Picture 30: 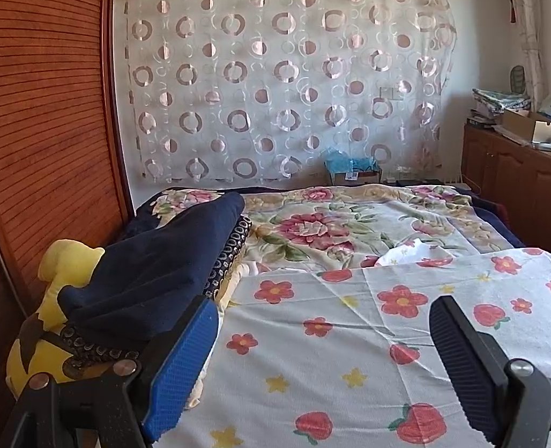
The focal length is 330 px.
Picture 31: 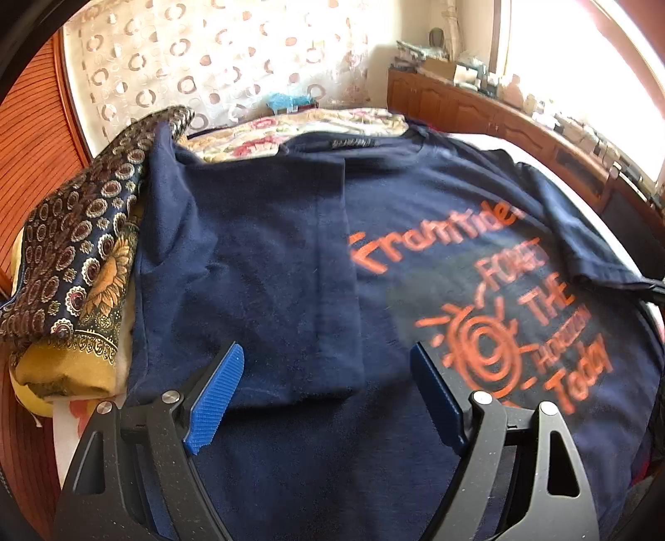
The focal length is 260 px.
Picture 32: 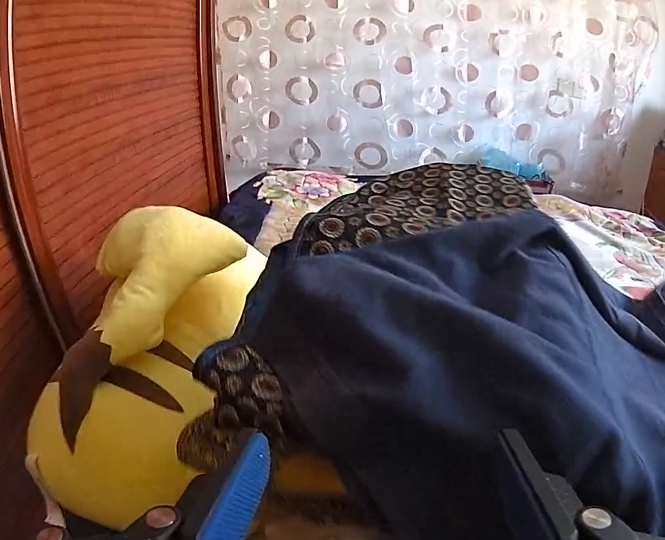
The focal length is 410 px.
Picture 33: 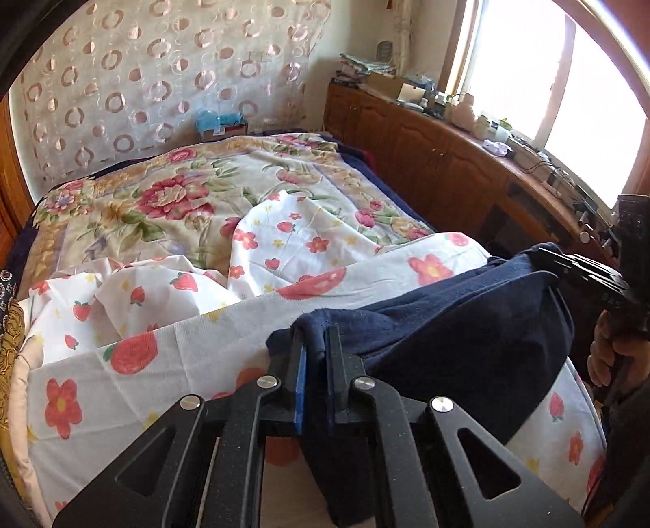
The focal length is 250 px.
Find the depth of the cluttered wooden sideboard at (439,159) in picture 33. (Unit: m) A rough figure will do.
1.1 meters

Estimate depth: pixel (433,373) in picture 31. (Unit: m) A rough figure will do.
0.1 meters

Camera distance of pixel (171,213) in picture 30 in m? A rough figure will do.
1.3 meters

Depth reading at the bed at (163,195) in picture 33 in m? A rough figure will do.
0.7 meters

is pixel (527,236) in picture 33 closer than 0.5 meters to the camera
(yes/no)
No

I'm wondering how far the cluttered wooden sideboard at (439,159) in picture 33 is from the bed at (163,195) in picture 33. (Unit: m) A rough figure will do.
1.3 meters

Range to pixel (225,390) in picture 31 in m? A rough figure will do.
0.1 meters

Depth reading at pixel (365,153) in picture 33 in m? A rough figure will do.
1.1 meters

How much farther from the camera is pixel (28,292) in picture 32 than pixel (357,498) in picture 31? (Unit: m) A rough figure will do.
0.4 meters

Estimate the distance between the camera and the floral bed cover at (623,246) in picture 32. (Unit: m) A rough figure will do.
1.0 meters

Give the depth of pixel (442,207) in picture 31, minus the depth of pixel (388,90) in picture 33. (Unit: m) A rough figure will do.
-1.0 meters

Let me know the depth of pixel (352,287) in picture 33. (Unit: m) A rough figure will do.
0.2 meters

